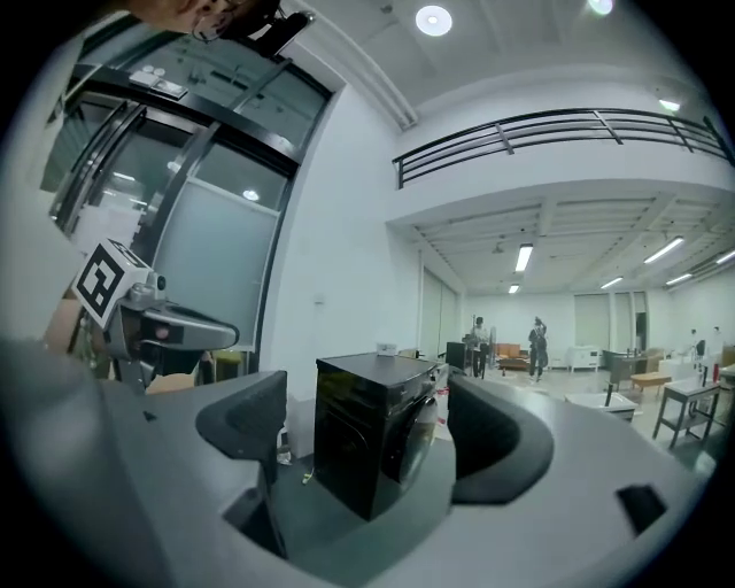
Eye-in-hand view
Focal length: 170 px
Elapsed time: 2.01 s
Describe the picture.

A fisheye view shows a black front-loading machine between two dark gripper fingers, in a large white-walled room with tables, people and a railed balcony.

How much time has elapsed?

The elapsed time is 2.01 s.

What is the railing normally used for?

It keeps people from falling off the raised level.

closer to camera: the point at (x=366, y=330) or the point at (x=294, y=202)?

point at (x=294, y=202)

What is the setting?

A large indoor workspace

